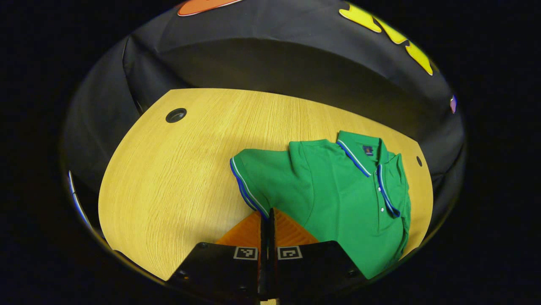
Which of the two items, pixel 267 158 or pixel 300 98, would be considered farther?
pixel 300 98

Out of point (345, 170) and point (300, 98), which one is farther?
point (300, 98)

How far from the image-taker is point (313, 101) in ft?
1.091

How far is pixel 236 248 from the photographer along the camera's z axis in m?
0.064

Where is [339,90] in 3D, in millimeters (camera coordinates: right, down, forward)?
(183, -189, 284)

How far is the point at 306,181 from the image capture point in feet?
0.614

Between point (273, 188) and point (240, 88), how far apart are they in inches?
12.15

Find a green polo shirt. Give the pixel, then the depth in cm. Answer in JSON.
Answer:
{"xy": [337, 195], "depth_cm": 18.1}

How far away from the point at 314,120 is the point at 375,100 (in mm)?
232

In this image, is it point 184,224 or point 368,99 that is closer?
point 184,224

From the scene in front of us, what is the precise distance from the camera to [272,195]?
16.9 cm

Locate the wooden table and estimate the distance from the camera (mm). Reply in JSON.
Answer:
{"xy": [169, 190], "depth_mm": 152}

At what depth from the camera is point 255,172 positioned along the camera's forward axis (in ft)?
0.599

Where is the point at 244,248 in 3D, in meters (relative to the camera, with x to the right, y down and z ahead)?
(-0.016, 0.068, 0.065)

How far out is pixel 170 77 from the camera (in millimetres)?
268

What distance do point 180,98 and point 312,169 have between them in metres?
0.376

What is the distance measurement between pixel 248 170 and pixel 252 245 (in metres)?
0.118

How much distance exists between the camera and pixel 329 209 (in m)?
0.166

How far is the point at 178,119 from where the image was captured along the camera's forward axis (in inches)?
9.29
